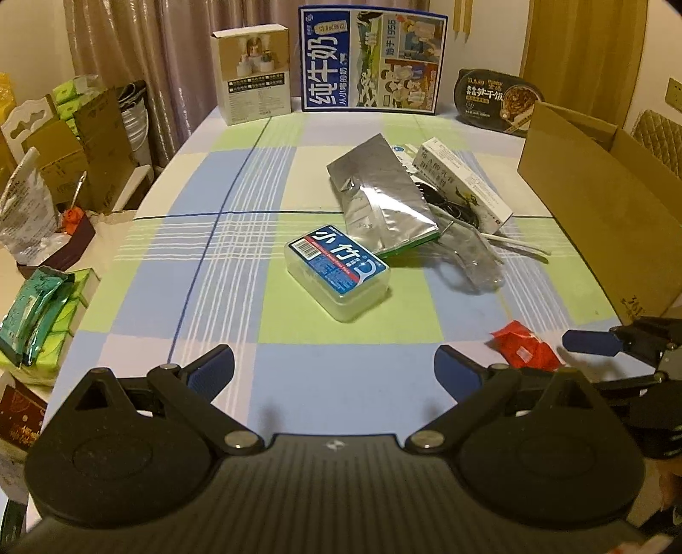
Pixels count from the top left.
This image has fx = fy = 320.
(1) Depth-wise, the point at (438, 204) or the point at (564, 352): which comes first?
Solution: The point at (564, 352), I think.
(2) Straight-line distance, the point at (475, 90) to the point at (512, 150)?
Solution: 14.8cm or so.
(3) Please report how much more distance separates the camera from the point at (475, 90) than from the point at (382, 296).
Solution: Estimated 25.5cm.
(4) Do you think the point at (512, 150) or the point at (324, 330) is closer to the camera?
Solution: Looks like the point at (324, 330).
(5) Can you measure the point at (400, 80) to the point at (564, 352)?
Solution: About 55.6cm.
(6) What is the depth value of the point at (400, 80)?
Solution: Close to 54.1cm.
